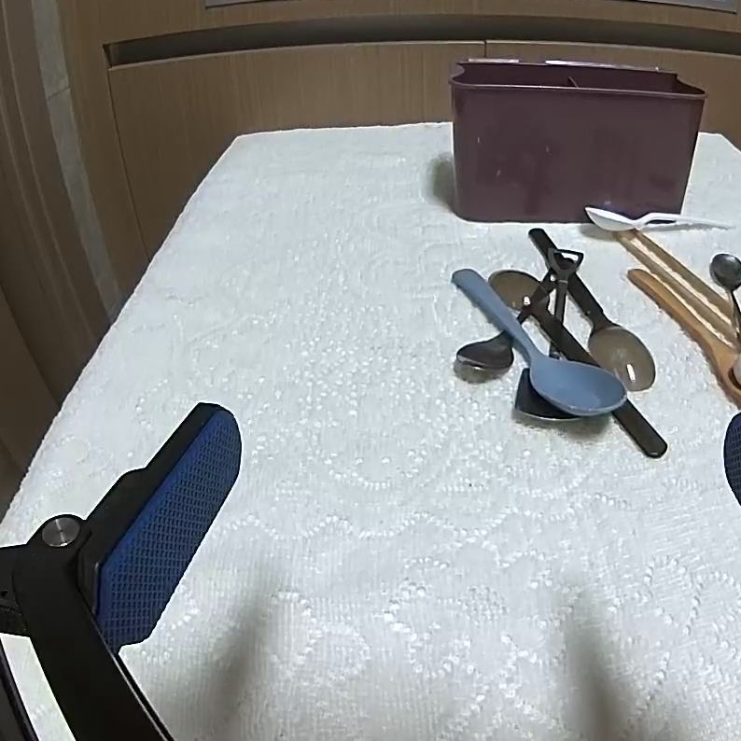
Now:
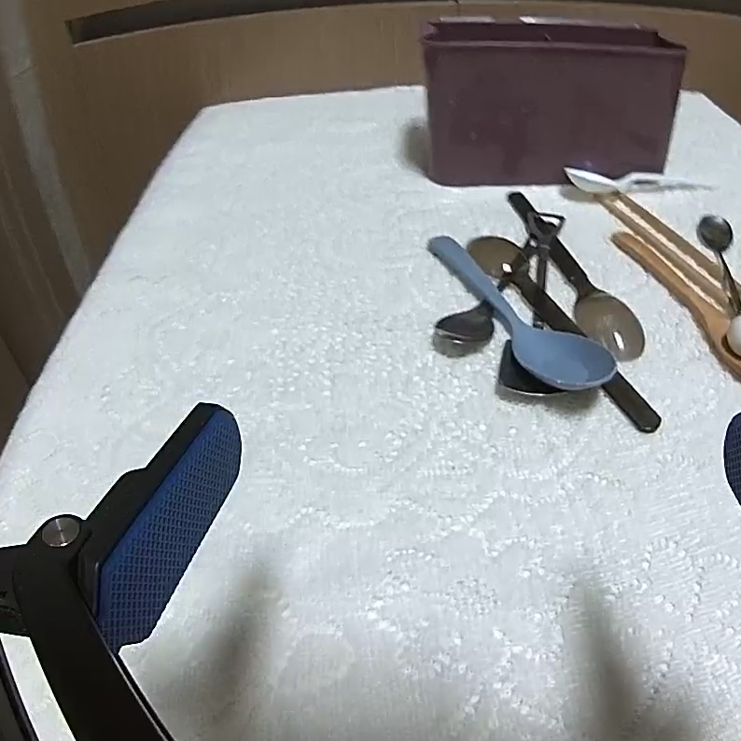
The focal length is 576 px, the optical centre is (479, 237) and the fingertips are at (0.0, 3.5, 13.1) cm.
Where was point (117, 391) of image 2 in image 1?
[150, 403]
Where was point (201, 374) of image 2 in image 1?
[232, 391]
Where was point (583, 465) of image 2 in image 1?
[592, 486]
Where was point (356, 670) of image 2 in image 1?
[371, 667]
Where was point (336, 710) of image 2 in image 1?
[349, 705]
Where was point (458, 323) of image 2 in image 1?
[479, 351]
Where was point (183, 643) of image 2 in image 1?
[194, 643]
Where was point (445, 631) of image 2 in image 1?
[456, 634]
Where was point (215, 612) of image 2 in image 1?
[237, 612]
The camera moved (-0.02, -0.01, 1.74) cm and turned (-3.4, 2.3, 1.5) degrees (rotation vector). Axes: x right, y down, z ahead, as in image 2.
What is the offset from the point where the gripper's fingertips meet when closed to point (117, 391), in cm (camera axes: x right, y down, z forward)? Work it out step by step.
In image 1: (150, 403)
Lens distortion: too large to triangulate
Estimated depth ≈ 23.3 cm
Right of the camera ≈ -17.7 cm
Down from the camera ≈ 7.5 cm
From the fingertips = (right, down, depth) - fingertips = (-17.7, 7.5, 23.3) - (0.0, 3.5, 13.1) = (-17.7, 4.0, 10.2) cm
If I closed now, would that point be between the fingertips? no
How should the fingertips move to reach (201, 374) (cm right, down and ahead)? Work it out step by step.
In image 1: (232, 391)
Lens distortion: too large to triangulate
Estimated depth ≈ 24.9 cm
Right of the camera ≈ -13.4 cm
Down from the camera ≈ 6.6 cm
From the fingertips = (right, down, depth) - fingertips = (-13.4, 6.6, 24.9) - (0.0, 3.5, 13.1) = (-13.4, 3.1, 11.8) cm
If I closed now, would that point be between the fingertips? no
